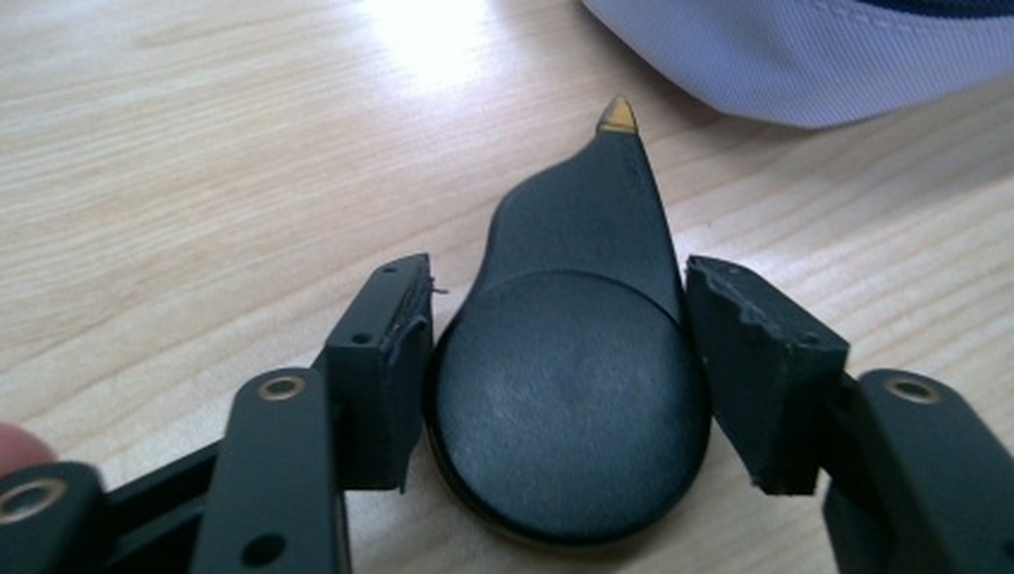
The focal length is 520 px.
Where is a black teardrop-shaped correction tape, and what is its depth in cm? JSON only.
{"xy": [567, 412], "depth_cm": 8.1}
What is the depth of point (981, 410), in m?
0.102
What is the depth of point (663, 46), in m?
0.123
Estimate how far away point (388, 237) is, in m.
0.123
